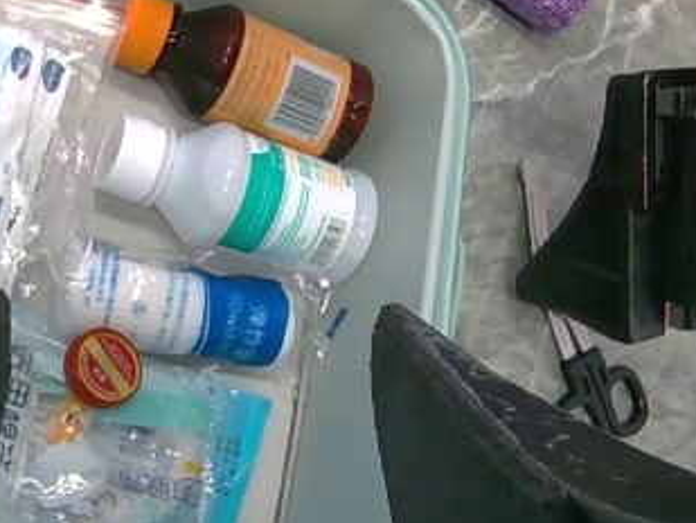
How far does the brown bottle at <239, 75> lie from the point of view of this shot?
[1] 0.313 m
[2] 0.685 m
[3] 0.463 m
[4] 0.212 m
[1]
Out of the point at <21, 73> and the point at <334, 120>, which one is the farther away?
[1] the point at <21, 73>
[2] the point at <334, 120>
[2]
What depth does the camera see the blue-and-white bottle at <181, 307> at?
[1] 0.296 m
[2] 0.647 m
[1]
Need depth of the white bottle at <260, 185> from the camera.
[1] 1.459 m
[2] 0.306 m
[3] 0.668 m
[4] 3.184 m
[2]
